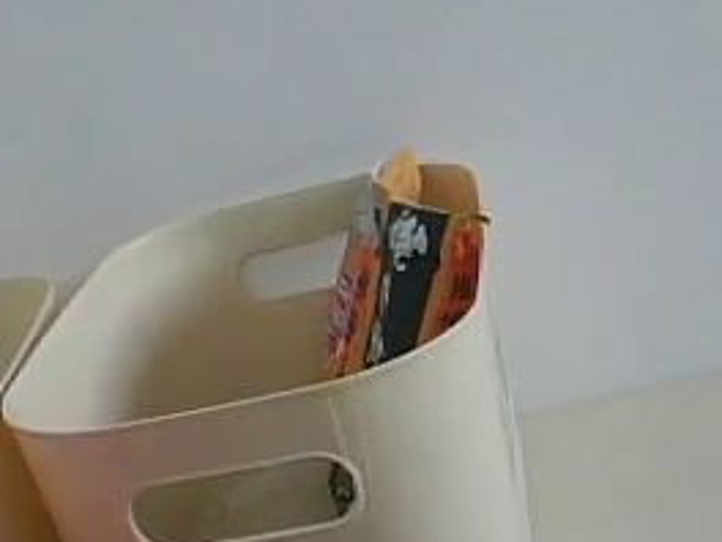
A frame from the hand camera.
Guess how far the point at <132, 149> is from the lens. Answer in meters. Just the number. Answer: 0.648
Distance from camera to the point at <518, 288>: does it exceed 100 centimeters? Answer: No
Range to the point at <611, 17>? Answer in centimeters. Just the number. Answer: 62.9
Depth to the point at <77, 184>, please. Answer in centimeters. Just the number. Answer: 65.4
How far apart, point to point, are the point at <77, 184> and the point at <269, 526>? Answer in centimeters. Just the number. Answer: 24.9
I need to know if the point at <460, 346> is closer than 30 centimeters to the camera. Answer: No
